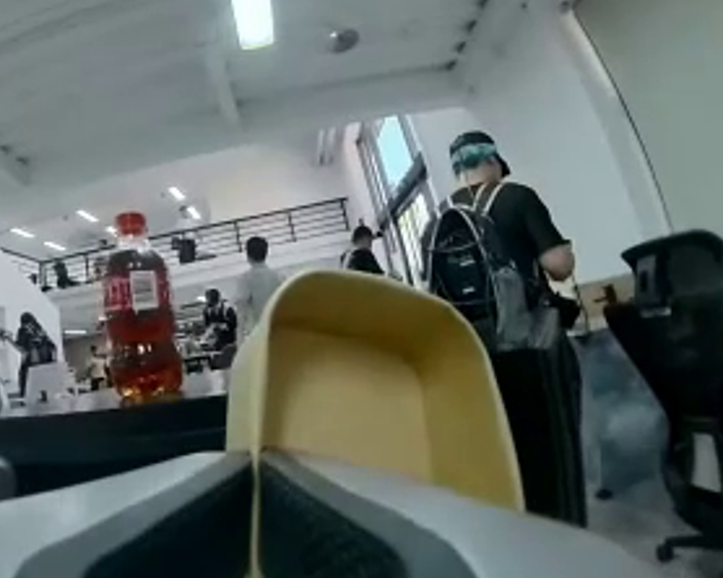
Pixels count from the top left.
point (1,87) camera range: 151.6 centimetres
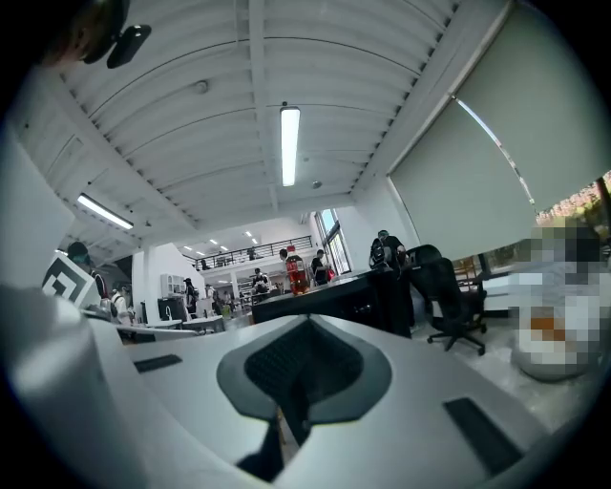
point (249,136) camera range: 145.2 centimetres
